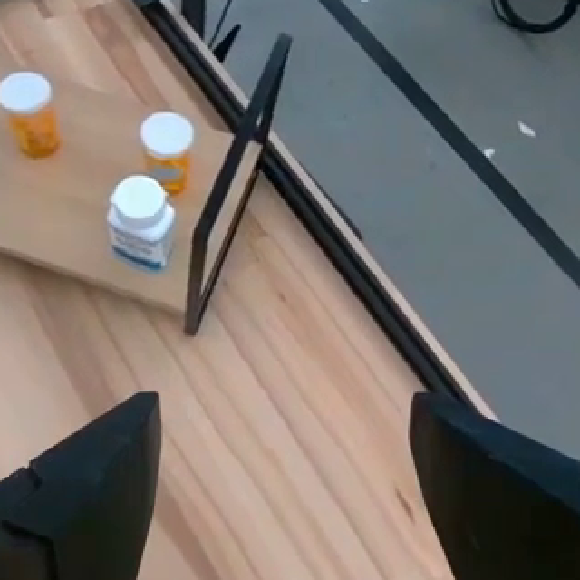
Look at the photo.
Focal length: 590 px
Input: Listing the white bottle located at (x=142, y=216) and the white cap located at (x=26, y=89) by position from left to right, someone accidentally reversed the order. Which ended up last, the white bottle located at (x=142, y=216) or the white cap located at (x=26, y=89)?
Output: The white cap
Input: To shift a zoomed-in viewing window from the white cap located at (x=26, y=89) over to the white bottle located at (x=142, y=216), would the window move right or left?
Output: Right
Input: If the items were numbered upward starting from the bottom of the picture, which of the white bottle located at (x=142, y=216) or the white cap located at (x=26, y=89) gets the larger number?
Output: The white cap
